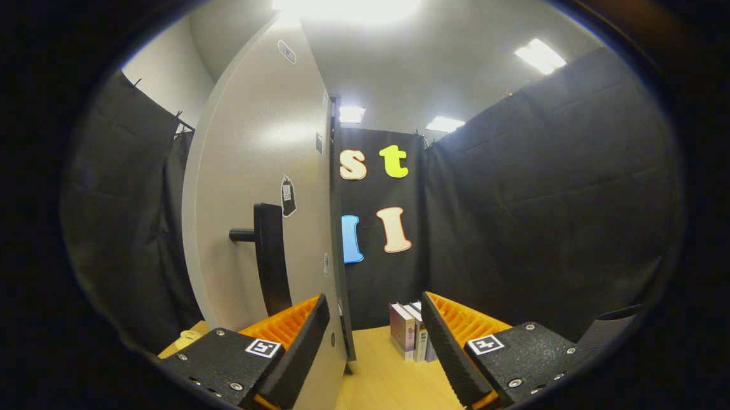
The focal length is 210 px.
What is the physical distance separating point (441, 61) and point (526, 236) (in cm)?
205.3

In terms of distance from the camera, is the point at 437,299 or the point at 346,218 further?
the point at 346,218

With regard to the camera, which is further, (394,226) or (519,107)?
(394,226)

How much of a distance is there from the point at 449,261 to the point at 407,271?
0.25 metres

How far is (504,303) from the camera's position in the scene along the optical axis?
64.8 cm

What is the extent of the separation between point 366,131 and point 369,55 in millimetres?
1136

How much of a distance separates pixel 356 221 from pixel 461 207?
595 millimetres

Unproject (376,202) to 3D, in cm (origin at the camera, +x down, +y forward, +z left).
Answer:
(-2.0, 123.7, -6.9)

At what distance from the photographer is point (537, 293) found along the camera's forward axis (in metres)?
0.51

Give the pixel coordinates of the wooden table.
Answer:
(383, 390)

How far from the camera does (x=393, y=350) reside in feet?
1.86

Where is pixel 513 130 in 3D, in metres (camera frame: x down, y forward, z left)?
(-0.388, 0.693, -0.654)

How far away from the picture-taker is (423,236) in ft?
3.98

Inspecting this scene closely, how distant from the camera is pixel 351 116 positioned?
108.21 inches

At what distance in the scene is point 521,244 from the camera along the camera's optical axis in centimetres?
64.6

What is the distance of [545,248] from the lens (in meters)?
0.53

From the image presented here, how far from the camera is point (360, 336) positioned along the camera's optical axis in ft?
2.24

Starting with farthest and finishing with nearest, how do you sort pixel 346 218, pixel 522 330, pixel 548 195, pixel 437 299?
1. pixel 346 218
2. pixel 548 195
3. pixel 437 299
4. pixel 522 330
